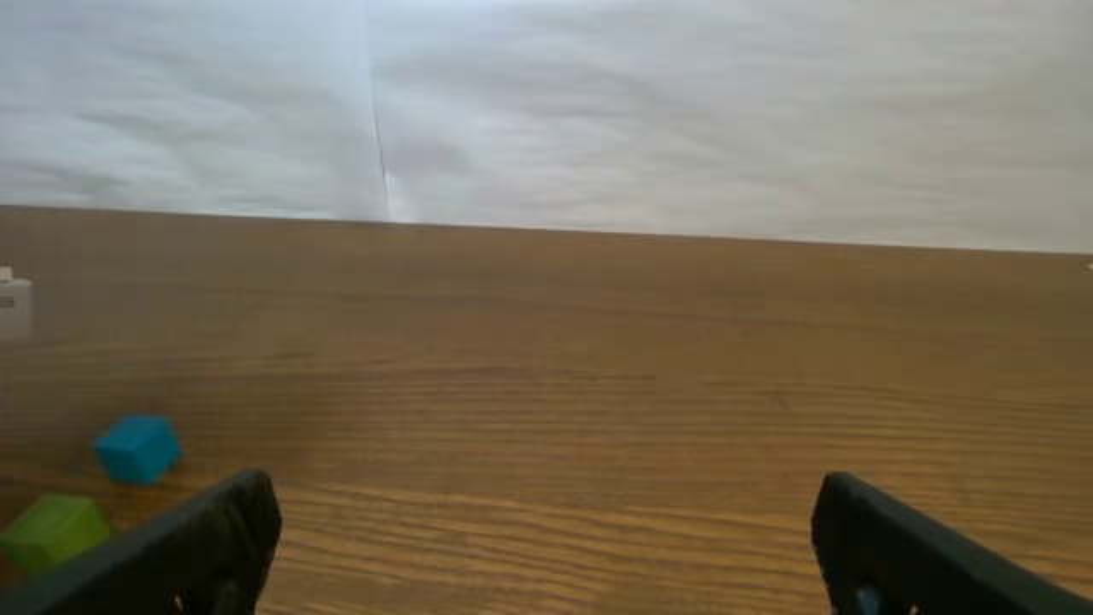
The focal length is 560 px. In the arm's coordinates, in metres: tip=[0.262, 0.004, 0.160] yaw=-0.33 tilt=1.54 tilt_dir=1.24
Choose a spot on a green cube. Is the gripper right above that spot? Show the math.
Green cube: pixel (55, 530)
Spot straight below the gripper: below the image
Gap right in the image ~ -0.227 m
Gap up in the image ~ 0.099 m
Image right, in the arm's axes = (cos(yaw), sin(yaw)) = (cos(-0.33), sin(-0.33)) = (0.946, -0.324)
Image up, in the arm's axes = (-sin(yaw), cos(yaw)) = (0.324, 0.946)
Move = gap right * image right + gap up * image up = -0.227 * (0.946, -0.324) + 0.099 * (0.324, 0.946) = (-0.183, 0.167) m
New position = tip + move = (0.262, 0.004) + (-0.183, 0.167) = (0.079, 0.171) m
Distance to move = sqrt((-0.183)**2 + 0.167**2) = 0.248 m
Lined up (within 0.02 m)? 0.248 >= 0.02, so no
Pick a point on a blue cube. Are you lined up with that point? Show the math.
Blue cube: pixel (139, 448)
Spot straight below the gripper: below the image
Gap right in the image ~ -0.225 m
Gap up in the image ~ 0.154 m
Image right, in the arm's axes = (cos(yaw), sin(yaw)) = (cos(-0.33), sin(-0.33)) = (0.946, -0.324)
Image up, in the arm's axes = (-sin(yaw), cos(yaw)) = (0.324, 0.946)
Move = gap right * image right + gap up * image up = -0.225 * (0.946, -0.324) + 0.154 * (0.324, 0.946) = (-0.163, 0.219) m
New position = tip + move = (0.262, 0.004) + (-0.163, 0.219) = (0.099, 0.223) m
Distance to move = sqrt((-0.163)**2 + 0.219**2) = 0.273 m
Lined up (within 0.02 m)? 0.273 >= 0.02, so no
